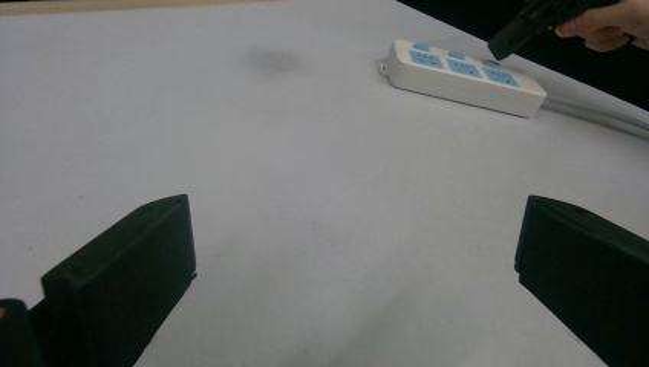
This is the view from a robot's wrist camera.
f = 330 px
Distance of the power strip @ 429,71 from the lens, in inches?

Around 13.2 inches.

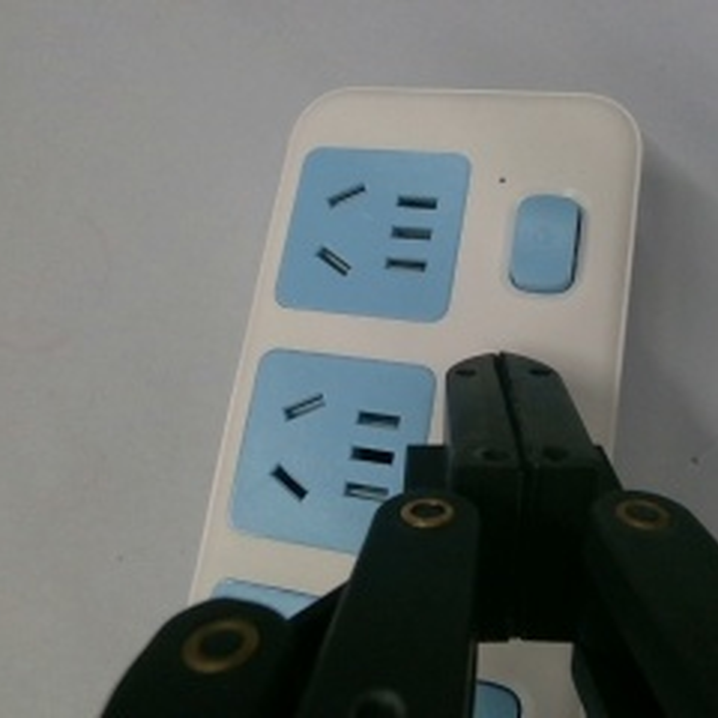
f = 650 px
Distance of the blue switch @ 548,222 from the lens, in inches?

Around 4.6 inches.

